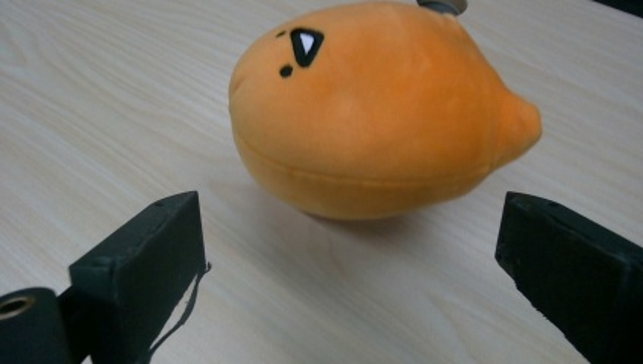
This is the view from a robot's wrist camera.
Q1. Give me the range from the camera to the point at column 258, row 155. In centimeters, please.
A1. 13.6

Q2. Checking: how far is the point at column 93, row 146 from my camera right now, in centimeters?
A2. 23.7

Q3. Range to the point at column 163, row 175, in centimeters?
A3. 22.7

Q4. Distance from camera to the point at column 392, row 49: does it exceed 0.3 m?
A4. No.

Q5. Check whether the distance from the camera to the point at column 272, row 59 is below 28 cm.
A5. Yes.

